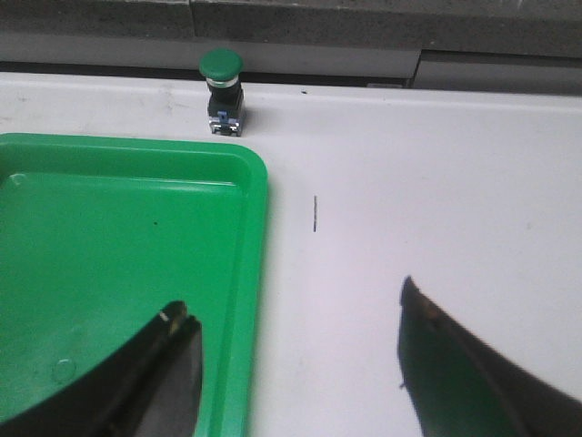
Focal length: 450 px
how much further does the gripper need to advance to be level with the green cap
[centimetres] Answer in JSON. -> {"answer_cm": 30.8}
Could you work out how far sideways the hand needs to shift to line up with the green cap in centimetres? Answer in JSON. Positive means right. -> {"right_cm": -6.3}
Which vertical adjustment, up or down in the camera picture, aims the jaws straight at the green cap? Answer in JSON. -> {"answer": "up"}
